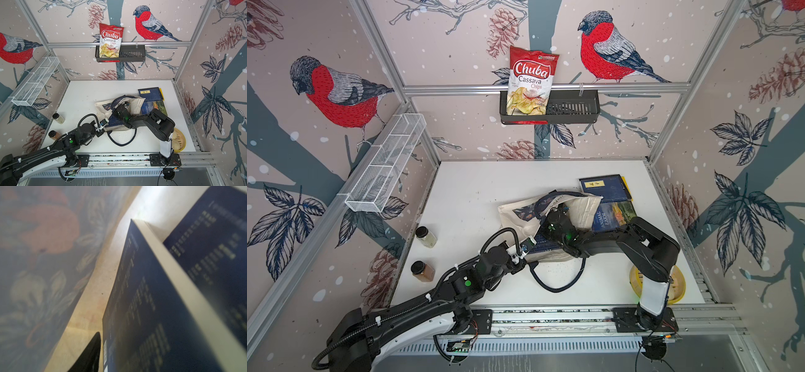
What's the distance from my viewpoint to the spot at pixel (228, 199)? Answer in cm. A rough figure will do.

7 centimeters.

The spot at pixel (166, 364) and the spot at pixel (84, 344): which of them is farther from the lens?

The spot at pixel (84, 344).

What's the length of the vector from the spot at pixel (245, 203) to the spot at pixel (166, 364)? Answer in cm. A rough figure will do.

10 centimeters.

